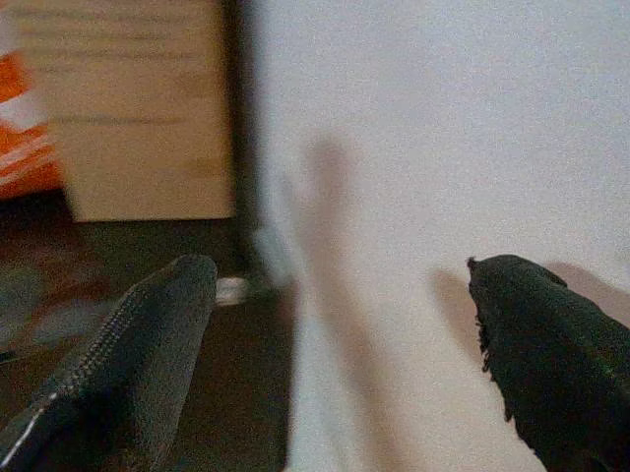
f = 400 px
Of the two, point (115,322) and point (47,111), the one nearest the camera is point (115,322).
For point (614,133) versus point (533,407), closer to the camera is point (533,407).
From where the picture was taken, point (593,164) is about 10.9 cm away.
Of point (160,340) and point (207,271), the more distant from the viewpoint is point (207,271).
Point (593,164) lies at a distance from point (47,111) of about 45.4 cm.
